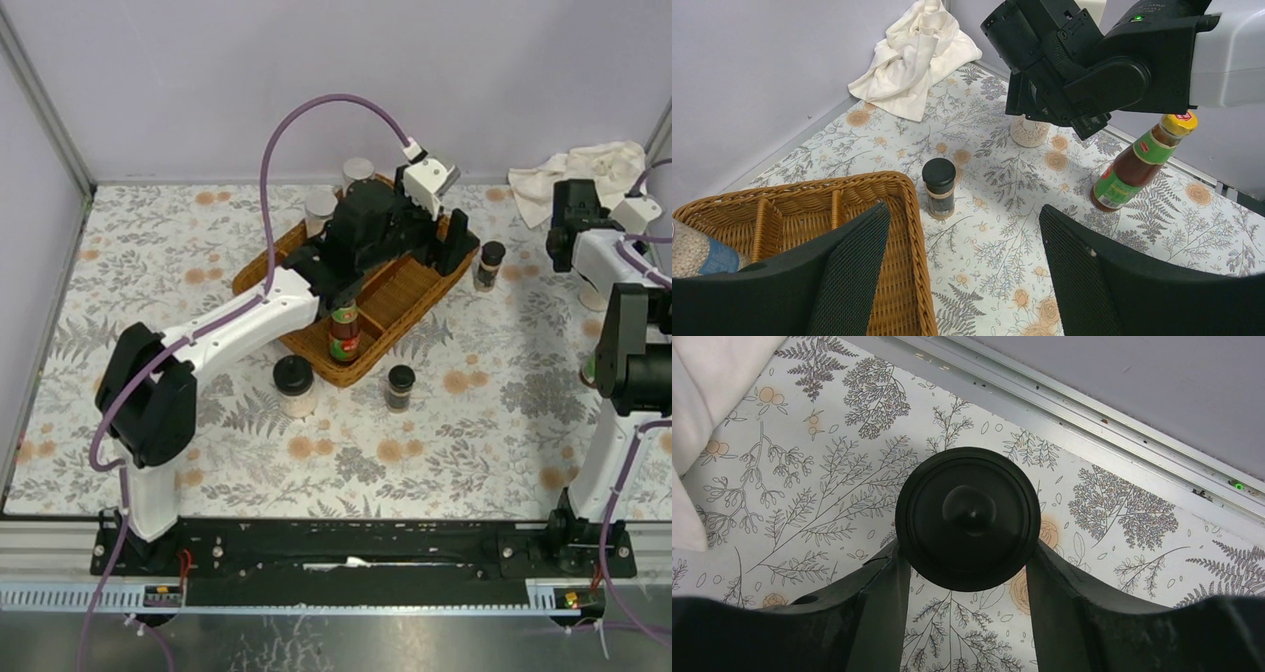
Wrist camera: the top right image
How far should you strafe to line up with the wicker tray @ <913, 209> (centimeters)? A rough figure will do.
That's 7 cm to the left.
how far forward along the gripper's axis is the wicker tray @ <913, 209> relative to the finger tips
(Unit: centimeters) A rough figure will do.
13 cm.
